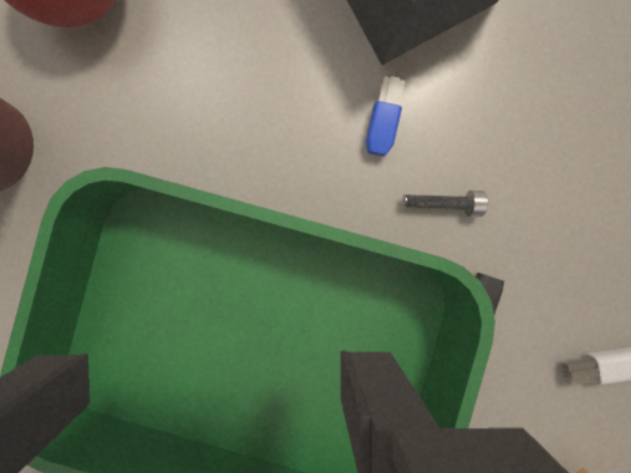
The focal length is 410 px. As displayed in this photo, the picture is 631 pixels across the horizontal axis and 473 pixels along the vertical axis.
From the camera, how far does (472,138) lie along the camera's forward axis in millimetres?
244

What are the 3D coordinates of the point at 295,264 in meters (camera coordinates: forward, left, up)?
(0.240, 0.012, -0.016)

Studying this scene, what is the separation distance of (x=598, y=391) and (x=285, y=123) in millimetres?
240

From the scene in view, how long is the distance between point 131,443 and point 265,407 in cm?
7.5

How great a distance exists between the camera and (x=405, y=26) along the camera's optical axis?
195mm

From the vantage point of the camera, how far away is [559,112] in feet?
0.803

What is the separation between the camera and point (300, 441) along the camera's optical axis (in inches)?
9.58

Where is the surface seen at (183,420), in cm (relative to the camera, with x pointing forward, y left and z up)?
(24.0, 7.8, -10.8)

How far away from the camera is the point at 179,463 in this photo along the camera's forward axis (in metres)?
0.217

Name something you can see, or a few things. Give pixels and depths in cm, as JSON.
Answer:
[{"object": "bin", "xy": [235, 352], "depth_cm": 24.0}, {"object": "bolt", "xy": [466, 203], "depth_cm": 23.3}, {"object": "plug", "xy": [385, 117], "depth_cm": 22.8}]

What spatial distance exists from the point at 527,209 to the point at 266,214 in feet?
0.512

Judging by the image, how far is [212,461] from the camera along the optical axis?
22.7 cm

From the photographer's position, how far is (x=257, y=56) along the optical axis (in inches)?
9.35

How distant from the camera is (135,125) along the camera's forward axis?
0.236 meters

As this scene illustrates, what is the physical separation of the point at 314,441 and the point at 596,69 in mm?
271
